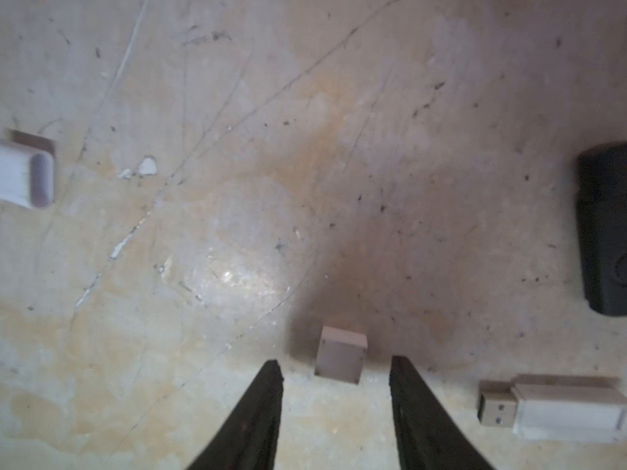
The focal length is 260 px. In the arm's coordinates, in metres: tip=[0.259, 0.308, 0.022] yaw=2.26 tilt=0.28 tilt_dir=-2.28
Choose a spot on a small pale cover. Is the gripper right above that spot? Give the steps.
Small pale cover: pixel (340, 355)
Spot straight below the gripper: (335, 369)
Error right in the picture ≈ 0.002 m
Error up in the picture ≈ 0.006 m
Picture right, in the arm's axes = (cos(yaw), sin(yaw)) = (cos(2.26), sin(2.26)) = (-0.636, 0.772)
Picture up, in the arm's axes = (-sin(yaw), cos(yaw)) = (-0.772, -0.636)
Move = error right × picture right + error up × picture up = 0.002 × (-0.636, 0.772) + 0.006 × (-0.772, -0.636) = (-0.006, -0.002) m
New position = tip + move = (0.259, 0.308) + (-0.006, -0.002) = (0.253, 0.306) m
Length of the move = √((-0.006)² + (-0.002)²) = 0.006 m
Lined up (within 0.02 m)? 0.006 < 0.02, so yes
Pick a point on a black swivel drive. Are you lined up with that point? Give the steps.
Black swivel drive: pixel (617, 232)
Spot straight below the gripper: (335, 369)
Error right in the picture ≈ 0.090 m
Error up in the picture ≈ 0.053 m
Picture right, in the arm's axes = (cos(yaw), sin(yaw)) = (cos(2.26), sin(2.26)) = (-0.636, 0.772)
Picture up, in the arm's axes = (-sin(yaw), cos(yaw)) = (-0.772, -0.636)
Move = error right × picture right + error up × picture up = 0.090 × (-0.636, 0.772) + 0.053 × (-0.772, -0.636) = (-0.098, 0.036) m
New position = tip + move = (0.259, 0.308) + (-0.098, 0.036) = (0.161, 0.344) m
Length of the move = √((-0.098)² + 0.036²) = 0.104 m
Lined up (within 0.02 m)? 0.104 ≥ 0.02, so no
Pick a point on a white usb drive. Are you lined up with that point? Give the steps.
White usb drive: pixel (553, 410)
Spot straight below the gripper: (335, 369)
Error right in the picture ≈ 0.086 m
Error up in the picture ≈ -0.015 m
Picture right, in the arm's axes = (cos(yaw), sin(yaw)) = (cos(2.26), sin(2.26)) = (-0.636, 0.772)
Picture up, in the arm's axes = (-sin(yaw), cos(yaw)) = (-0.772, -0.636)
Move = error right × picture right + error up × picture up = 0.086 × (-0.636, 0.772) + (-0.015) × (-0.772, -0.636) = (-0.043, 0.076) m
New position = tip + move = (0.259, 0.308) + (-0.043, 0.076) = (0.216, 0.384) m
Length of the move = √((-0.043)² + 0.076²) = 0.087 m
Lined up (within 0.02 m)? 0.087 ≥ 0.02, so no
